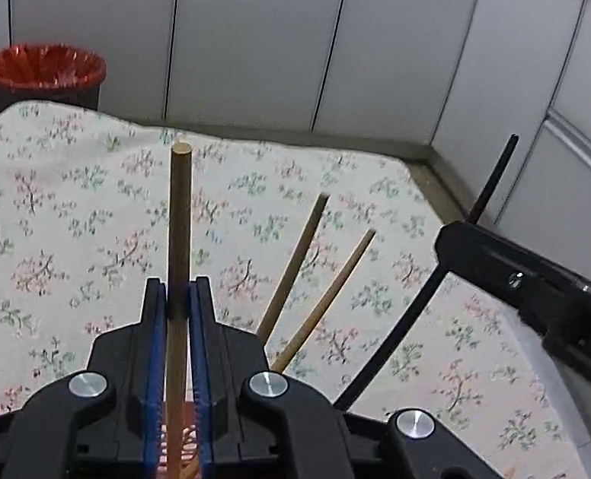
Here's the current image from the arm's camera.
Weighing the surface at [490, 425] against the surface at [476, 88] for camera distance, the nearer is the surface at [490, 425].
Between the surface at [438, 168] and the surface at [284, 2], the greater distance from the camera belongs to the surface at [438, 168].
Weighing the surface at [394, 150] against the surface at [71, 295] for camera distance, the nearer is the surface at [71, 295].
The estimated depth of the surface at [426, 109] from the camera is 132.0 centimeters.
